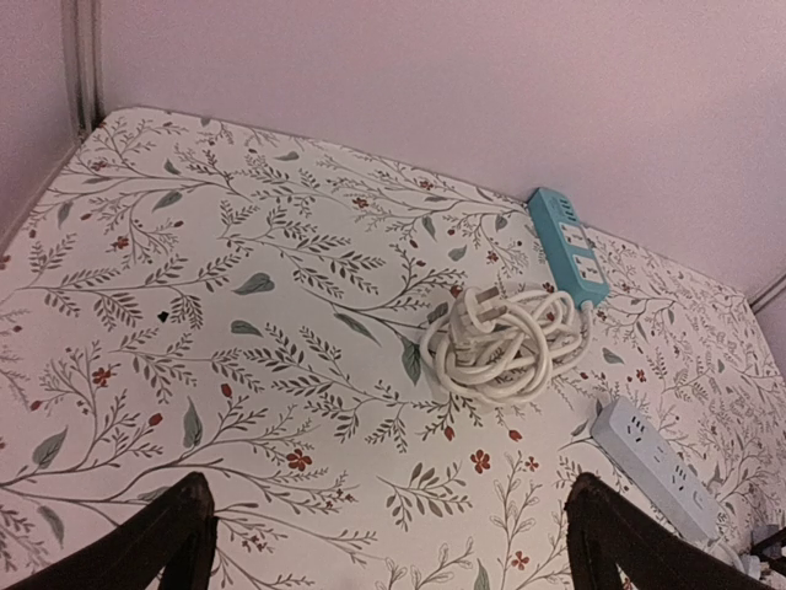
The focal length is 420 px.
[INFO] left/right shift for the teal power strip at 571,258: 0.191 m right
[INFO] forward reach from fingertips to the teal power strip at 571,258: 0.328 m
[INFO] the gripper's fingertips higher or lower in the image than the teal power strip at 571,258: lower
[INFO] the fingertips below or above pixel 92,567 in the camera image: above
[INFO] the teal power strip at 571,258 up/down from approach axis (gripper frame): 0.058 m down
